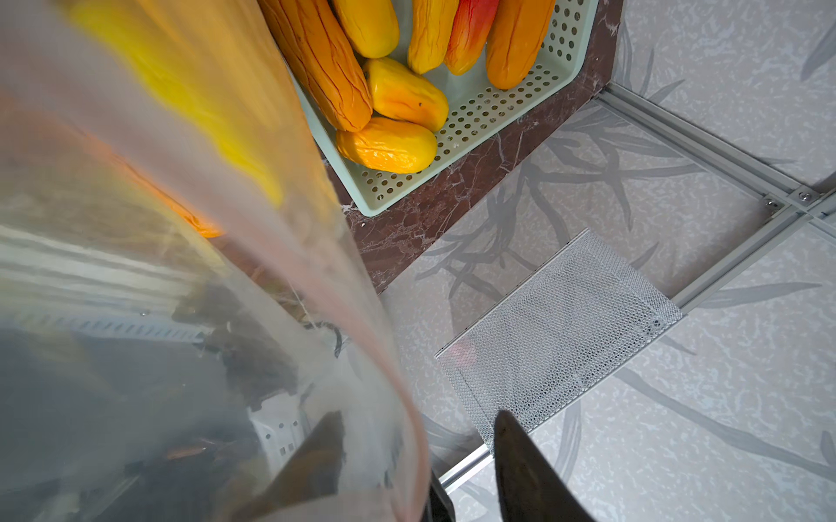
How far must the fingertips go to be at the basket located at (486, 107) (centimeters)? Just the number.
40
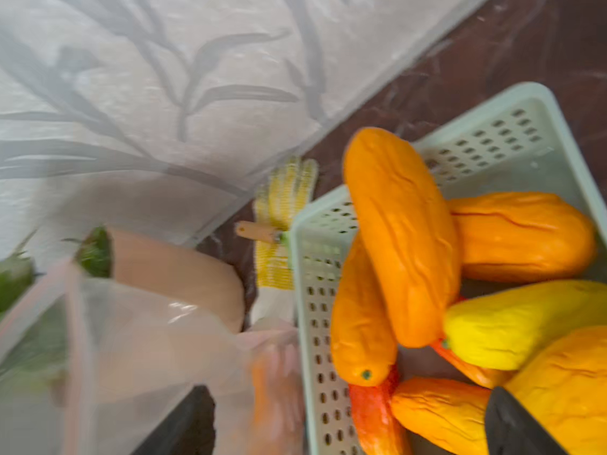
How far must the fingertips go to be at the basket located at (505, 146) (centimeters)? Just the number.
26
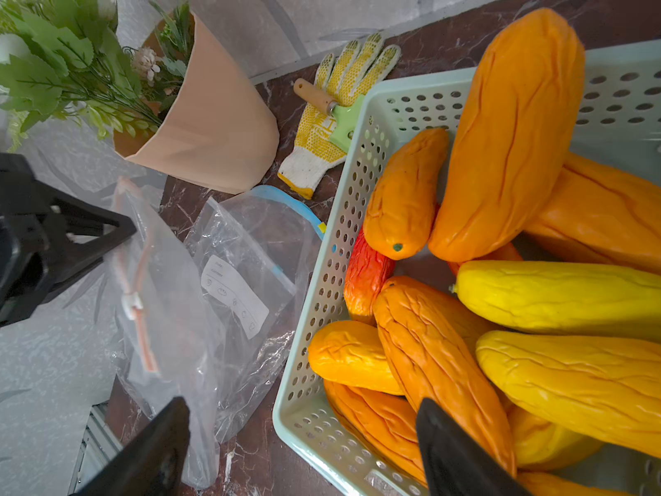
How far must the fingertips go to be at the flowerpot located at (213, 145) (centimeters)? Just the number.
35
